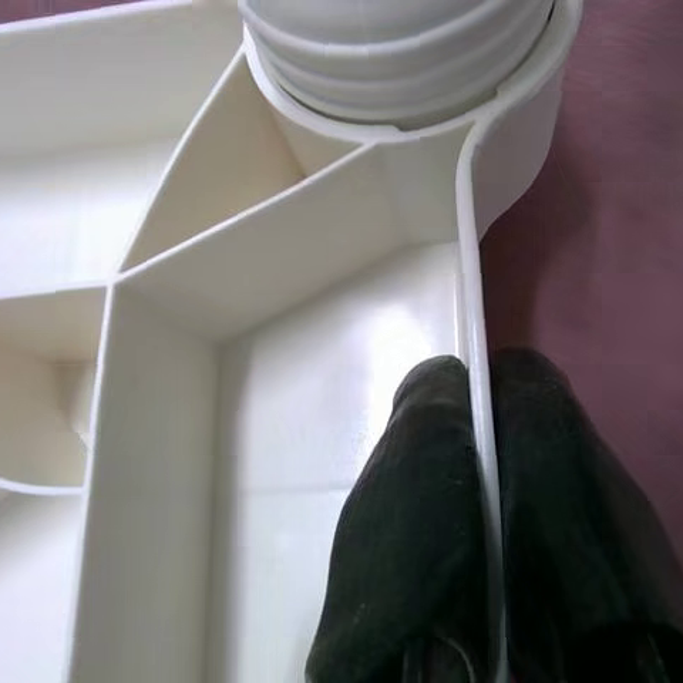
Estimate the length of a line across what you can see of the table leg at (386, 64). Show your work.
Physical size ≈ 4.3 cm
Edges: (263, 64), (520, 64)
Apparent size = 520 - 263 = 257 px
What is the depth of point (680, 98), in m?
0.138
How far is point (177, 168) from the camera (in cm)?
12.5
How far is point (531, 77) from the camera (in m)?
0.092
